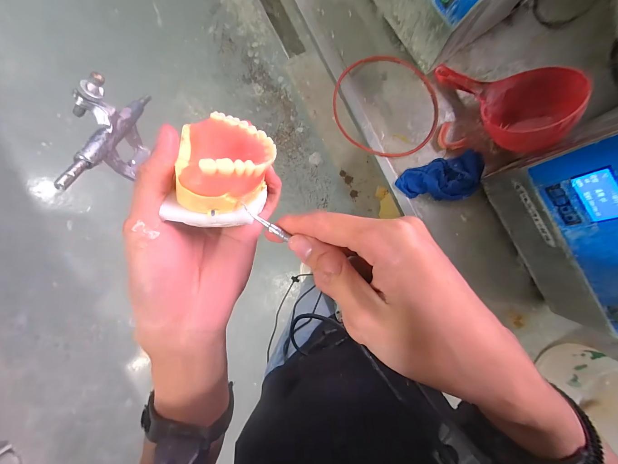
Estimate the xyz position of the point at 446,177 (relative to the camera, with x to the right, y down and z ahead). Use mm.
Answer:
(283, -112, 547)

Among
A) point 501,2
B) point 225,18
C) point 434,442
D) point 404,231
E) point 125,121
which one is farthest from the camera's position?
point 225,18

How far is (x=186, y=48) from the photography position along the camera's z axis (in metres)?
1.410

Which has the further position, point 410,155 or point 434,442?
point 410,155

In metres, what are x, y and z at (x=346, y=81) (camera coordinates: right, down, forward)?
(0.083, -0.330, 0.581)

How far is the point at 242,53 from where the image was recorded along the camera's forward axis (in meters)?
1.377

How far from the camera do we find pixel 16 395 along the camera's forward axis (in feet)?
5.127

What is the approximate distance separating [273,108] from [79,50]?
1.119 m

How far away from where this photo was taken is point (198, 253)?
0.180 meters

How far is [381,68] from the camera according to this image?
0.585 m

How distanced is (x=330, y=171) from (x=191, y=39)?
102.1cm

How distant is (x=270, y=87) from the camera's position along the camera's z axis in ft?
4.447

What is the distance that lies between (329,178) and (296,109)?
1.269 feet

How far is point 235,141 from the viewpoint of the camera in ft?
0.565

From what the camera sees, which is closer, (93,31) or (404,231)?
(404,231)

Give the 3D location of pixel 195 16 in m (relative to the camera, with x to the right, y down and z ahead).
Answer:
(-0.593, -1.124, 1.388)

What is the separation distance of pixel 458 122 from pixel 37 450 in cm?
262.1

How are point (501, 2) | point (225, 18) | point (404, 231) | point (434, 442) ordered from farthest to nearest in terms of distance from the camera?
point (225, 18) > point (501, 2) > point (434, 442) > point (404, 231)

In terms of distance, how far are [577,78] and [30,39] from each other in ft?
7.692

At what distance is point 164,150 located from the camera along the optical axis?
14.9 cm

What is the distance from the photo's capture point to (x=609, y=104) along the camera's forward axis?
1.886 ft

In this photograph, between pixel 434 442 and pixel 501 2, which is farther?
pixel 501 2

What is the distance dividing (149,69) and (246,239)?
67.82 inches
